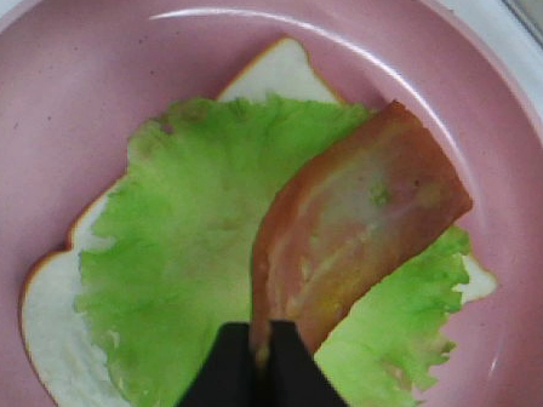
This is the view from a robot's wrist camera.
Point to the lettuce.
=> (196,236)
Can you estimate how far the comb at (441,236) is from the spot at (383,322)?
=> I can't see the comb here.
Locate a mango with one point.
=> I can't spot any mango.
Estimate, in the real 3D scene, the distance from the spot at (445,76) to the bacon strip at (353,229).
=> I get 74 mm.
